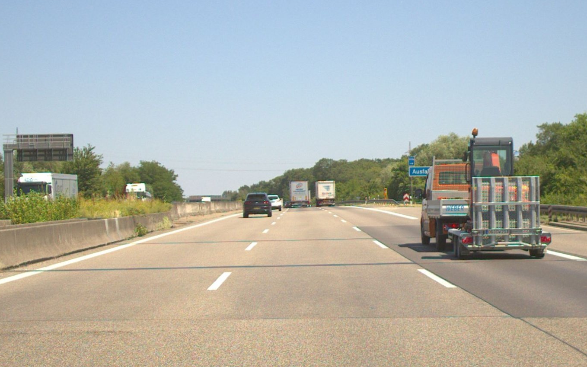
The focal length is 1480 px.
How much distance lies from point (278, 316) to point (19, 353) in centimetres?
456

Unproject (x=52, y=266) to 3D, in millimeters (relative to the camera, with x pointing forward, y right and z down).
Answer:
(32016, -5199, 1773)

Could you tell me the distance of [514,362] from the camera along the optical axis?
13.2m

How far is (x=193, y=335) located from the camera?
15.9 metres

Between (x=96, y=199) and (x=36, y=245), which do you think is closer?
(x=36, y=245)

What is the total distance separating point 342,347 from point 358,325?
98.3 inches

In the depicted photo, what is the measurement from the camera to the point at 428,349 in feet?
47.4

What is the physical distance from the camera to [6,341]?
15323 mm

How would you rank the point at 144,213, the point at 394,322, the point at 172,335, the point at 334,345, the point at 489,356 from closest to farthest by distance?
the point at 489,356 → the point at 334,345 → the point at 172,335 → the point at 394,322 → the point at 144,213

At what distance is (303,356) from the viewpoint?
45.2 feet

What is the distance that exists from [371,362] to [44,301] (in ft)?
29.7

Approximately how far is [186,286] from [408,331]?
29.0ft

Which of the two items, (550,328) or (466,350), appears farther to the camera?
(550,328)

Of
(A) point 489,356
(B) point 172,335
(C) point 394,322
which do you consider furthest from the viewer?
(C) point 394,322

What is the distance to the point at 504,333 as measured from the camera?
1595 cm

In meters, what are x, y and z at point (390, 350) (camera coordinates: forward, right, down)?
(14.24, 0.93, 1.60)

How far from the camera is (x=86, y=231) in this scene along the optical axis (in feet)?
135

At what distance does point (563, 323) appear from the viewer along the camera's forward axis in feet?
56.2

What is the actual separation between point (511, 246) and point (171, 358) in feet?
62.2

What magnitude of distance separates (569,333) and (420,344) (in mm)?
1983

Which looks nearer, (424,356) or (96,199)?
(424,356)

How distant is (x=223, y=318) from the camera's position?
59.4ft

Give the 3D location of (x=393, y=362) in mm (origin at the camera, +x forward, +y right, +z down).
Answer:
(13319, 897, 1604)
